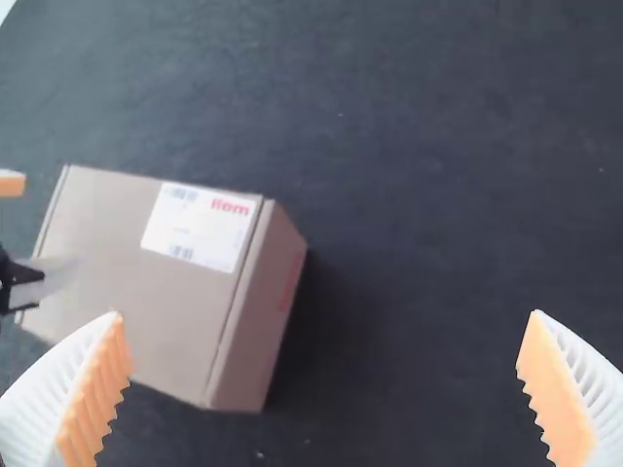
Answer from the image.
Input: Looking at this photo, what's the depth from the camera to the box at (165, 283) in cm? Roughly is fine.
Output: Roughly 31 cm
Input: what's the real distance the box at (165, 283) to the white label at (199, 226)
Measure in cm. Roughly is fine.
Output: Roughly 4 cm
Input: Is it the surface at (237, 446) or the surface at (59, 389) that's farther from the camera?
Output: The surface at (237, 446)
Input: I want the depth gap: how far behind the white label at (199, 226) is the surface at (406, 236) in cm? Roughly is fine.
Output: Roughly 7 cm
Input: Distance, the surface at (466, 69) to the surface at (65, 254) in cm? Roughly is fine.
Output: Roughly 35 cm
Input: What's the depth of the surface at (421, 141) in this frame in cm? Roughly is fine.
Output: Roughly 40 cm
